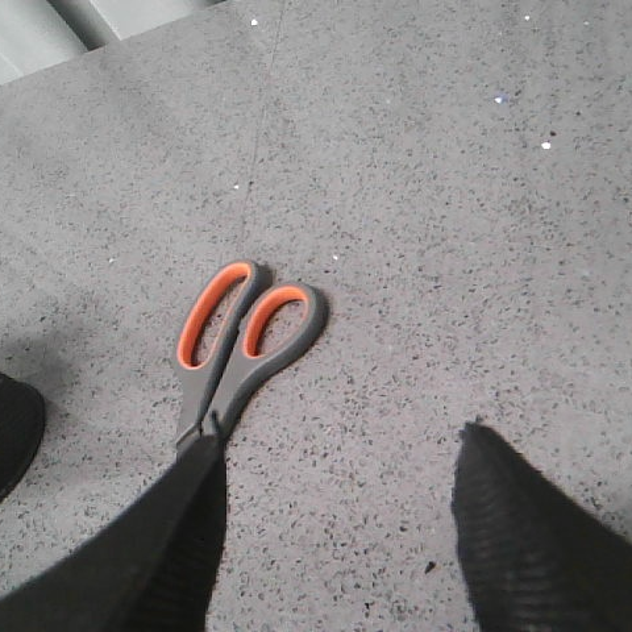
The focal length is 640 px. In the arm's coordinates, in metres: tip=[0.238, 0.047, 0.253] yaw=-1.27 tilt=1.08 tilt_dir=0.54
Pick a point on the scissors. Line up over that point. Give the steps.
Scissors: at (219, 385)
Spot straight below the gripper: (524, 625)
Error right in the picture: about -0.122 m
Error up in the picture: about 0.117 m
Picture right, in the arm's axes = (cos(yaw), sin(yaw)) = (cos(-1.27), sin(-1.27)) = (0.296, -0.955)
Picture up, in the arm's axes = (-sin(yaw), cos(yaw)) = (0.955, 0.296)
Move = error right * picture right + error up * picture up = -0.122 * (0.296, -0.955) + 0.117 * (0.955, 0.296) = (0.076, 0.151) m
Target = tip + move = (0.238, 0.047) + (0.076, 0.151) = (0.314, 0.198) m
Distance to move = sqrt(0.076^2 + 0.151^2) = 0.169 m
Lined up before the move (within 0.02 m)? 0.169 >= 0.02, so no
